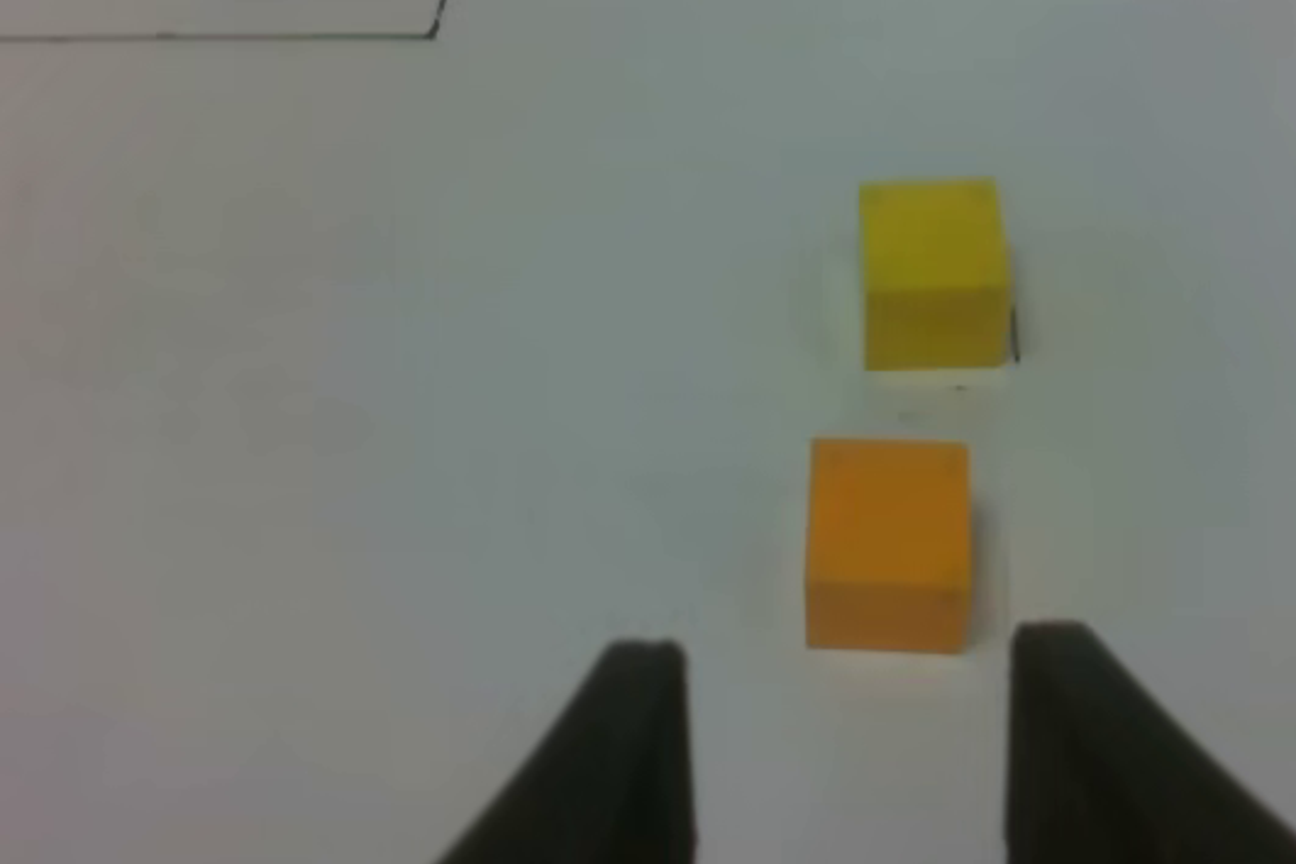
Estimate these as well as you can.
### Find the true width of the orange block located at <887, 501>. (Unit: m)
0.039 meters

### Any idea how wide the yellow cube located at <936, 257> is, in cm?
4.1 centimeters

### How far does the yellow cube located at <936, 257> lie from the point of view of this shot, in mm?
412 millimeters

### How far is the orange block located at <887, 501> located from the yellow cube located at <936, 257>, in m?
0.080 meters

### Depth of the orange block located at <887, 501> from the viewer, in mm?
366 millimeters

